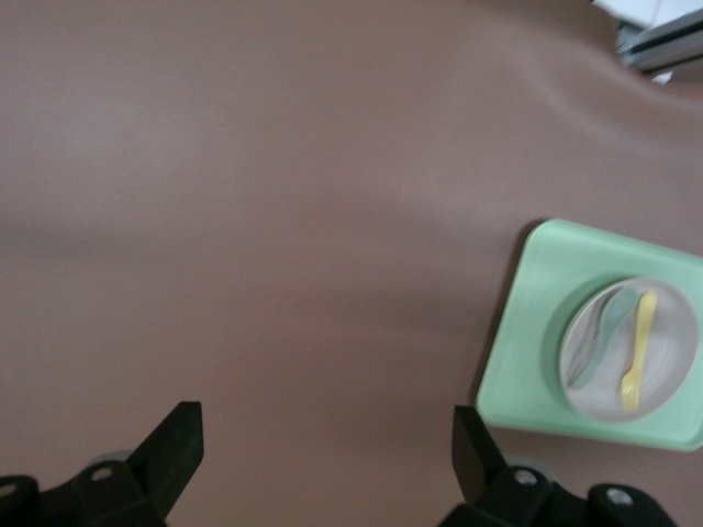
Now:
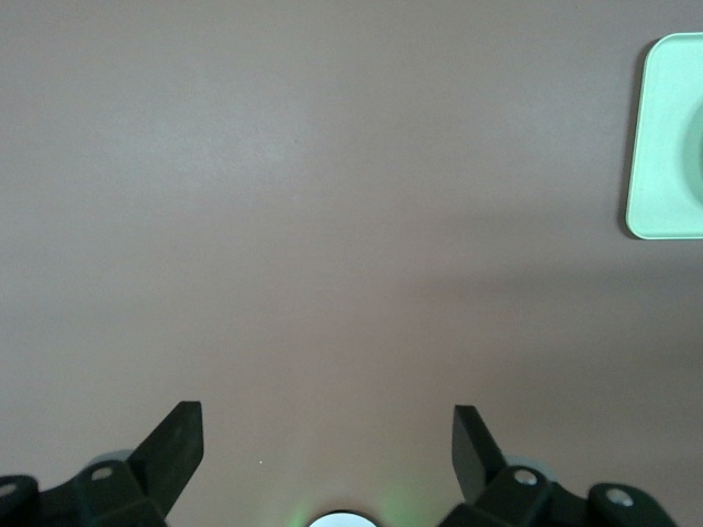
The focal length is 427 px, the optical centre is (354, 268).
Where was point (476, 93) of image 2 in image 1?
[343, 225]
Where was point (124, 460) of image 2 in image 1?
on the gripper
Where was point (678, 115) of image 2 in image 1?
[547, 300]
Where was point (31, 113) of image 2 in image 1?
out of view
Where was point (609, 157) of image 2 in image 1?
[473, 328]
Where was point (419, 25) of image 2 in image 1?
[290, 127]
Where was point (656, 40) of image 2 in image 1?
[541, 218]
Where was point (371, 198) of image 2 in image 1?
[187, 320]
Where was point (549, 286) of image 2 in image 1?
[384, 455]
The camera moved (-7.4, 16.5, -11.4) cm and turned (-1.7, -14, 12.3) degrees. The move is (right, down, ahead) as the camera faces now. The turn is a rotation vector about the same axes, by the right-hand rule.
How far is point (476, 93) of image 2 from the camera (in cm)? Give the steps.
In image 1: (343, 225)
Lens distortion: small
Without the rotation = (343, 225) rotated by (1.7, 14, -12.3) degrees = (438, 203)
Shift in y = 203 − 93 = 110 px
Pixels from centre = 203 − 268 = -65 px
Depth = (focal length × move down − pixels from centre × move ahead) ÷ shift = (427 × 16.5 − (-65) × (-11.4)) ÷ 110 = (7045.5 − 741) ÷ 110 = 6304.5 ÷ 110 = 57.3 cm
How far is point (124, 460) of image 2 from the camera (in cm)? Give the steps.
In image 1: it moves with the camera, so can't triangulate
Depth by eye ≈ 11.4 cm
